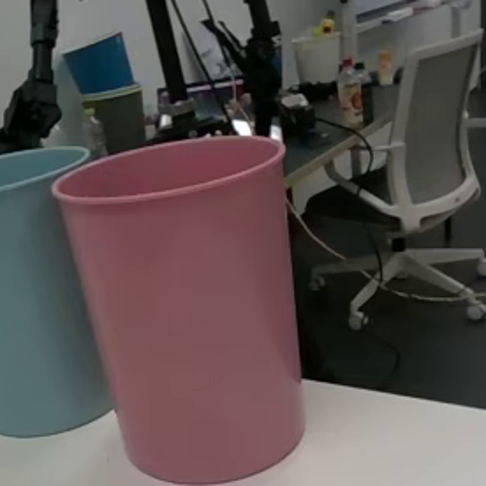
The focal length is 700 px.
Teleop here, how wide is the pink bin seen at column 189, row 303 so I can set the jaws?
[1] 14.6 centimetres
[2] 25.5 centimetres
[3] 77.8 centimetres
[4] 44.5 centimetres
[1]
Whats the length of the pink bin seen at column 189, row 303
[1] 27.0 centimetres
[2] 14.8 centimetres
[1]
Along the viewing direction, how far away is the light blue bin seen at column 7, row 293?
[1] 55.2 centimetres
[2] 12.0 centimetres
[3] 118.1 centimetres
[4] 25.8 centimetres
[1]
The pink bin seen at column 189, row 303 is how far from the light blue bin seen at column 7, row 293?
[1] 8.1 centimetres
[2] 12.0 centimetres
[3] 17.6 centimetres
[3]
